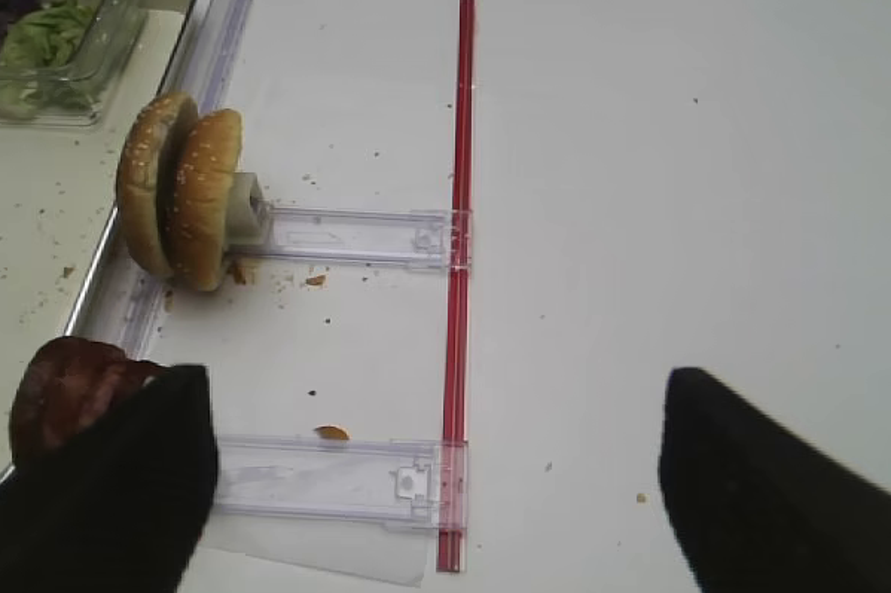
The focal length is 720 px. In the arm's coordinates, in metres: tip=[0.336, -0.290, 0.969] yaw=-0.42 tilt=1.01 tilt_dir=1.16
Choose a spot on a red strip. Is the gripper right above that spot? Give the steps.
Red strip: at (454, 399)
Where the gripper would land: below the picture
Offset right in the picture ≈ 0.005 m
Offset up in the picture ≈ 0.095 m
Picture right, in the arm's axes = (cos(yaw), sin(yaw)) = (cos(-0.42), sin(-0.42)) = (0.913, -0.408)
Picture up, in the arm's axes = (-sin(yaw), cos(yaw)) = (0.408, 0.913)
Move = offset right · picture right + offset up · picture up = 0.005 · (0.913, -0.408) + 0.095 · (0.408, 0.913) = (0.043, 0.085) m
New position = tip + move = (0.336, -0.290) + (0.043, 0.085) = (0.379, -0.205) m
Distance to move = √(0.043² + 0.085²) = 0.095 m
Lined up (within 0.02 m)? 0.095 ≥ 0.02, so no
